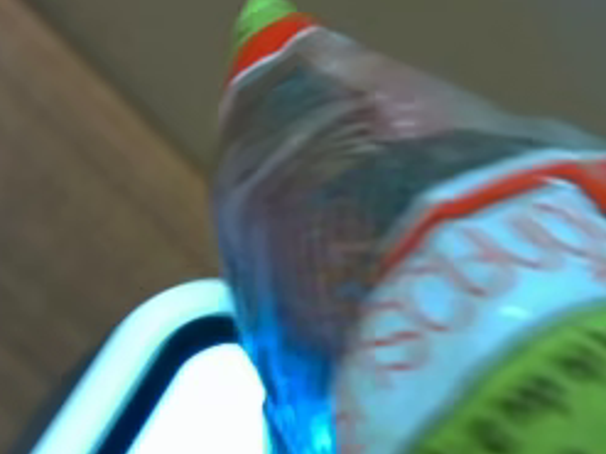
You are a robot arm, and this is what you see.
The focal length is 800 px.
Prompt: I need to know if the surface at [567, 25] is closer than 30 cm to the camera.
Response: Yes

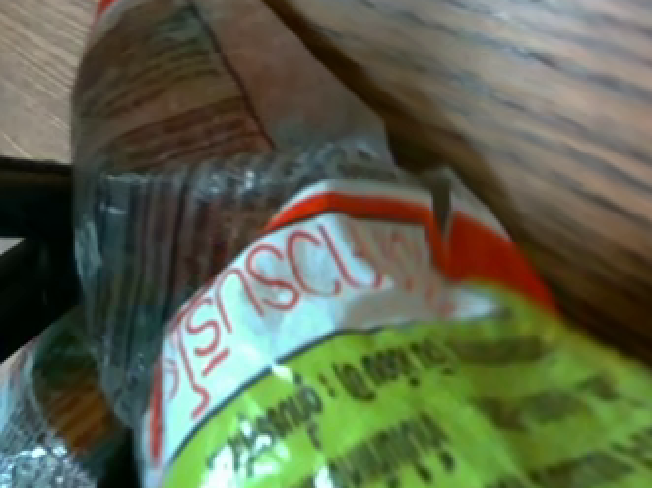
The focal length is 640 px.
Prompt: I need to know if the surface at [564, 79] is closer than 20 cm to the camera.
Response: Yes

